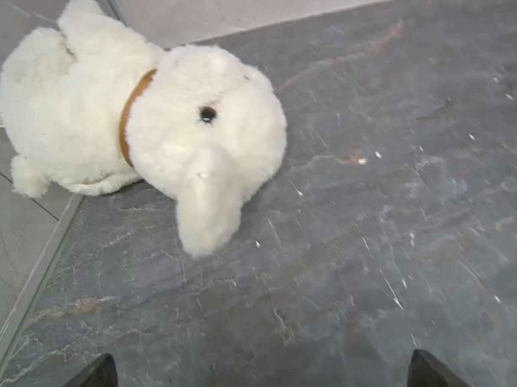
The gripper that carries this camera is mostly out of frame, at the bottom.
Laterally, the white plush animal at (139, 117) lies away from the gripper tips by 3 inches left.
Moving straight along its axis, the tool tip reaches the level of the white plush animal at (139, 117) after 6 inches.
For the jaws to point directly at the white plush animal at (139, 117), the camera frame direction is up.
